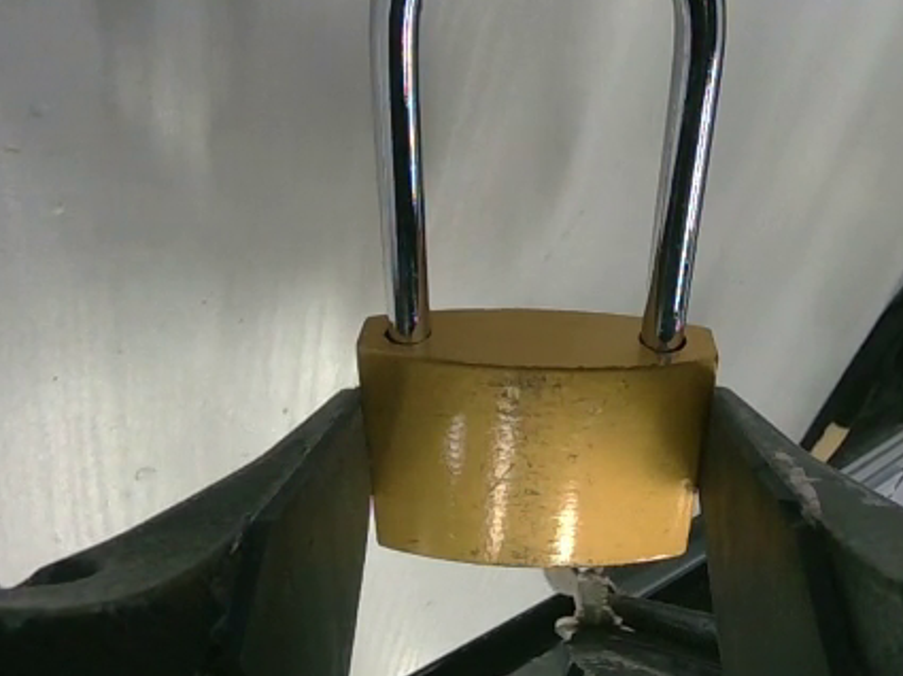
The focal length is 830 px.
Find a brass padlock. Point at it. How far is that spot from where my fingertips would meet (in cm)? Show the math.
Where the fingertips would meet: at (535, 401), depth ≈ 14.9 cm
Brass padlock: at (532, 434), depth ≈ 12.5 cm
Ahead = object depth - fingertip depth = 12.5 - 14.9 = -2.4 cm
Right of the fingertips ≈ 0.0 cm
Down from the fingertips ≈ 0.2 cm
Straight-line distance = √(ahead² + right² + down²) = √((-2.4)² + 0.0² + 0.2²) = 2.4 cm
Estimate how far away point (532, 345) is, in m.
0.128
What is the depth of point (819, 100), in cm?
25.4
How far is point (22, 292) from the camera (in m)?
0.129
